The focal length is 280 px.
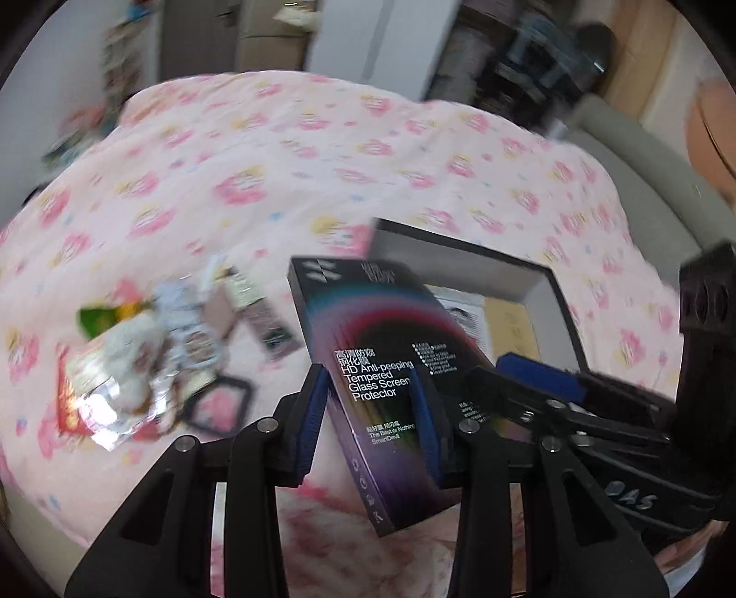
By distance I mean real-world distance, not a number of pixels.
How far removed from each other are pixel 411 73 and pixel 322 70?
55.4cm

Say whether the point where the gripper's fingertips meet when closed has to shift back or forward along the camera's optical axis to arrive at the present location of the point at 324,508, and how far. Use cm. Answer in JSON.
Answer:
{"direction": "forward", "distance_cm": 8.4}

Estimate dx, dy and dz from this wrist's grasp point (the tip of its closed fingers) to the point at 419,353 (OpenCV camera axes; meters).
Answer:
(0.027, -0.008, 0.008)

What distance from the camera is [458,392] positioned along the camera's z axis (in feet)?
0.40

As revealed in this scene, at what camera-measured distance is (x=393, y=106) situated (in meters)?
0.71

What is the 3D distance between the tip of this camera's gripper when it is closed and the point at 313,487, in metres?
0.18

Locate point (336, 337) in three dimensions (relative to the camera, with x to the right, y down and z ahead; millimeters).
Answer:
(-15, 18, 137)

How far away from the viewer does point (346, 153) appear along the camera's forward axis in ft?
2.03

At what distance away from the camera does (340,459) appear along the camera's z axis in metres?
0.25

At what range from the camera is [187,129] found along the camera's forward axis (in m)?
0.51

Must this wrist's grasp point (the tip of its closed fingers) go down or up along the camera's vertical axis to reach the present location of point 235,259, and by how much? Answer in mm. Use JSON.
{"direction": "up", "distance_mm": 93}

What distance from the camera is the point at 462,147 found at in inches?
27.49

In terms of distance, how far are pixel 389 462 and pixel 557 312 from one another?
1.253 feet

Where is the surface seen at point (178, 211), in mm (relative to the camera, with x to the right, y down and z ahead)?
(-297, -140, 361)

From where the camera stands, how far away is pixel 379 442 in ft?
0.33

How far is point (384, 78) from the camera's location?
137.4cm

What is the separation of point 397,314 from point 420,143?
0.69m

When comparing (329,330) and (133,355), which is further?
(133,355)

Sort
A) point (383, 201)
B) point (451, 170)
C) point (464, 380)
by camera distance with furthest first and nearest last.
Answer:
point (451, 170) > point (383, 201) > point (464, 380)

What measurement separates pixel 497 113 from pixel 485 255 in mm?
1844

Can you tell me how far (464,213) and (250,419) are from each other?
565 mm

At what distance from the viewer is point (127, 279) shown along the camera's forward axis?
0.924ft

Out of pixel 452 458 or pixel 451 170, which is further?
pixel 451 170

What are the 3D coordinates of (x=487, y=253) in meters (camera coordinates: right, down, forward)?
(0.167, -0.064, 0.362)

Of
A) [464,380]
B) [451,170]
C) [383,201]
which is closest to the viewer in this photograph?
[464,380]

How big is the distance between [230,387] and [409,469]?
0.24m

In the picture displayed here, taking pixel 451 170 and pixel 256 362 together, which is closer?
pixel 256 362
